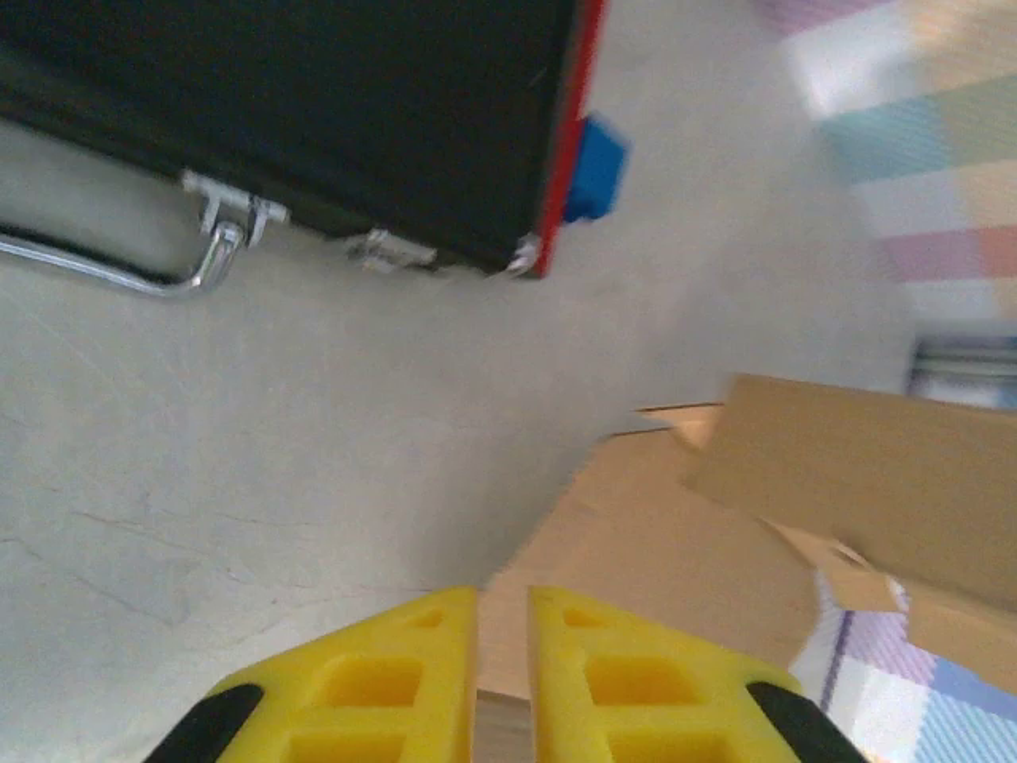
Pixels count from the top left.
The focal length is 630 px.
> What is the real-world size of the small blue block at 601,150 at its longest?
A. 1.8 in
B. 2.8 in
A
